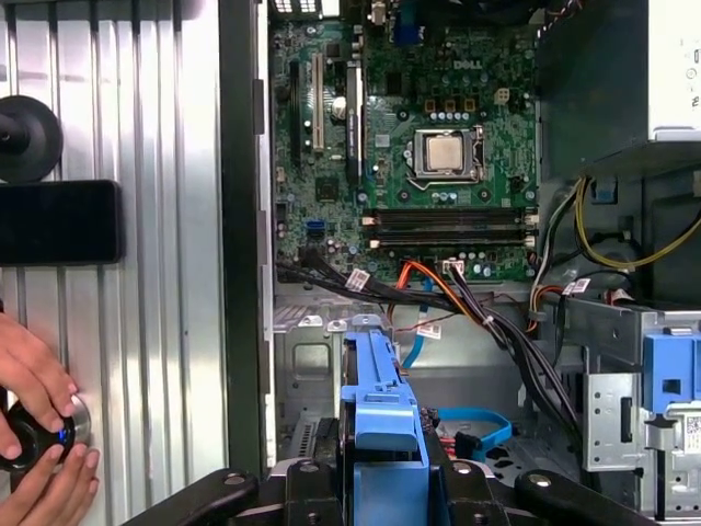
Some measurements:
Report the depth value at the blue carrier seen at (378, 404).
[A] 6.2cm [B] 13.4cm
[B] 13.4cm
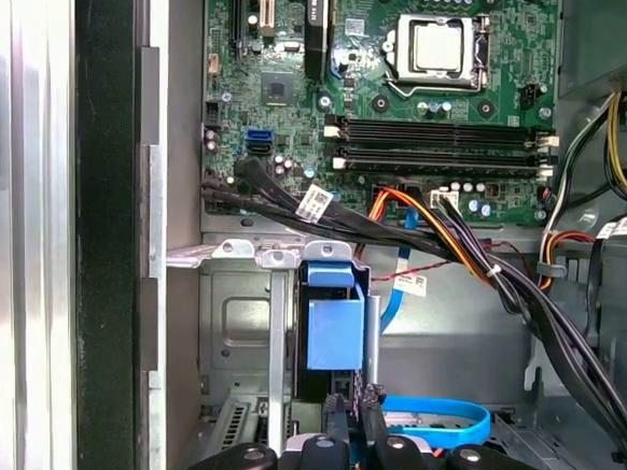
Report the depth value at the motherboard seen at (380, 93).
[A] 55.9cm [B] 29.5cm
[B] 29.5cm
